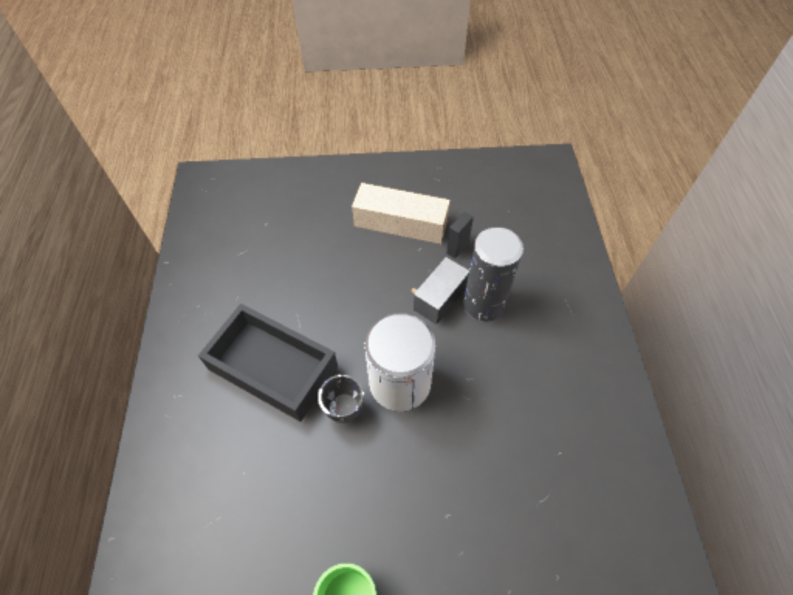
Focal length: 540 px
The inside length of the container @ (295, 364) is 12.3 cm.
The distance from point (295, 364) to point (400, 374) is 17.3 cm.
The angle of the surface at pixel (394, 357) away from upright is 90°.
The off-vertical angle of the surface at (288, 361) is 90°.
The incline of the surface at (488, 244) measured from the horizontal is 2°.
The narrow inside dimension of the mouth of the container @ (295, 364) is 6.7 cm.
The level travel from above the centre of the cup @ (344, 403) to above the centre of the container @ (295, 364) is 10.6 cm.
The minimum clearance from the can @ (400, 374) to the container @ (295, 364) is 4.3 cm.
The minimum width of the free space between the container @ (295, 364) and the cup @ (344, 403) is 1.2 cm.
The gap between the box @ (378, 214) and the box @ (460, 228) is 1.6 cm.
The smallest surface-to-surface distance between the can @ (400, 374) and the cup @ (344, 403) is 1.2 cm.
